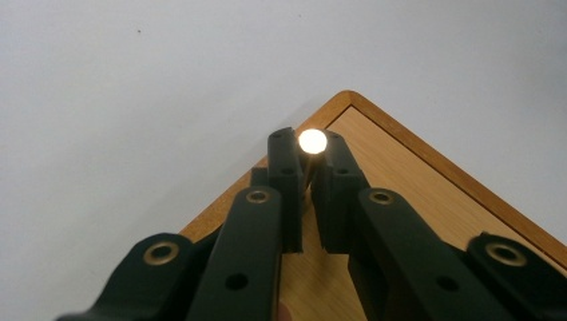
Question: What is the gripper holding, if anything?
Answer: It appears to be holding a small, shiny metal pin between its fingertips.

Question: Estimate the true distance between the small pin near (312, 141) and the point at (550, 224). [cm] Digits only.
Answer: 14.5

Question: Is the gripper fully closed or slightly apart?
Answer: Slightly apart

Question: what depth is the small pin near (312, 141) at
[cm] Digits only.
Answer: 9.9

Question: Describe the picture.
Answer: A black gripper with a small shiny round-ended object between its fingertips is seen above a wooden board with a raised rim on a pale surface.

